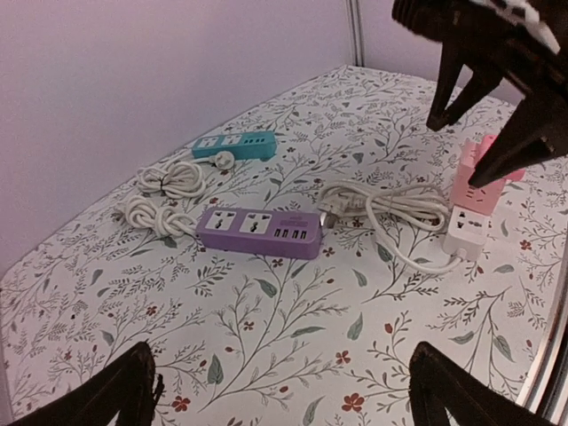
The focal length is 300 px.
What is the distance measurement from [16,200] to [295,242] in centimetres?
52.1

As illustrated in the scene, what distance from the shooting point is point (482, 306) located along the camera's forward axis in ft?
0.85

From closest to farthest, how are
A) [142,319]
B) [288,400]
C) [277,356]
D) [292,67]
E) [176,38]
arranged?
[288,400] < [277,356] < [142,319] < [176,38] < [292,67]

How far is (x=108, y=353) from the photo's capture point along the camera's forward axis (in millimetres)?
292

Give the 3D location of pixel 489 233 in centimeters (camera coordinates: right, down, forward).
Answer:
(26.7, 3.2, 32.5)

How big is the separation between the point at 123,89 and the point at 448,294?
2.027 feet

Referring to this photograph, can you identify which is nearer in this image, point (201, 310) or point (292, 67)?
point (201, 310)

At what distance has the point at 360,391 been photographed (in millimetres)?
230

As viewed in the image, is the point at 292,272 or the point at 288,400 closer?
the point at 288,400

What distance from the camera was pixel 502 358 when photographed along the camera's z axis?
214 mm

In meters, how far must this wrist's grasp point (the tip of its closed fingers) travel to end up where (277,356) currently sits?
0.20

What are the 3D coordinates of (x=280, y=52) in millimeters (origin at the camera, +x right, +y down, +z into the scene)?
(-3, -404, 715)

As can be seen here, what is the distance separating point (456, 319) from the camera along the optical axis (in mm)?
259

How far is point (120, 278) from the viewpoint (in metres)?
0.38

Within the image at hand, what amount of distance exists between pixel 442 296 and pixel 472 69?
0.22 m

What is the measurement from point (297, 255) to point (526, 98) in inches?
11.16

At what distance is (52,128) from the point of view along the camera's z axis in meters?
0.43

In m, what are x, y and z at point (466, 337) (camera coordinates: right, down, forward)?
(0.182, 0.127, 0.241)

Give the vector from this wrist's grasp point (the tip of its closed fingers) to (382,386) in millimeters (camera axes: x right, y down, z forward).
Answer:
(91, 106, 137)

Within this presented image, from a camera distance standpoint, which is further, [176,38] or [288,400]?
[176,38]

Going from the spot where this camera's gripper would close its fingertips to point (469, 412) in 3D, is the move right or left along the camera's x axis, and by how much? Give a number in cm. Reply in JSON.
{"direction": "right", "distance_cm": 4.8}

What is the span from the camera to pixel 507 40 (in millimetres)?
125

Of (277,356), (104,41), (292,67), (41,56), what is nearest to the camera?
(277,356)

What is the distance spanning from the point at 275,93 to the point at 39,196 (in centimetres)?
61.4

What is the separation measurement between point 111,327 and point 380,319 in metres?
0.32

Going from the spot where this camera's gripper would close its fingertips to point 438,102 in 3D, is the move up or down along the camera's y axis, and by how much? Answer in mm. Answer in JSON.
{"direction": "up", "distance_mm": 132}

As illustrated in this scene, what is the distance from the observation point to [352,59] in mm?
916
